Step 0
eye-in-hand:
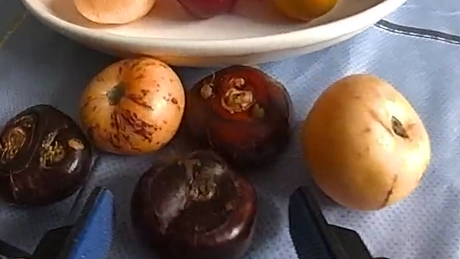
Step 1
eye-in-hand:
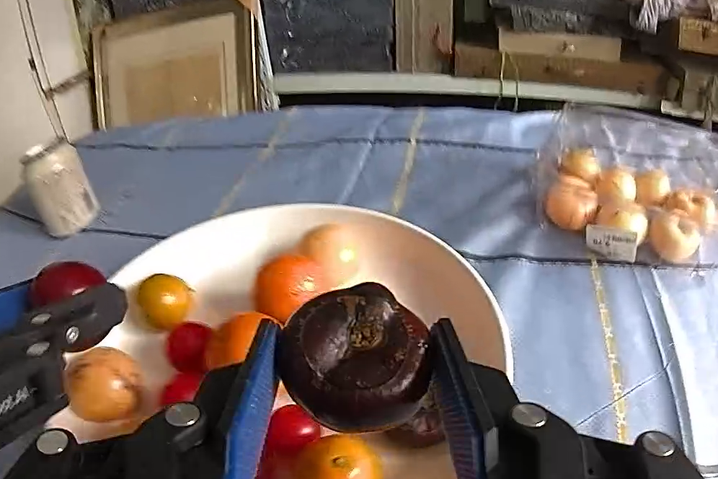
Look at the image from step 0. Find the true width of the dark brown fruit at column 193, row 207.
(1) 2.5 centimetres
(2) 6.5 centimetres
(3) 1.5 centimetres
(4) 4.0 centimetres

(4)

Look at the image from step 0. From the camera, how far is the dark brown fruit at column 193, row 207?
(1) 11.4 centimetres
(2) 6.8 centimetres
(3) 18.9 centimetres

(1)

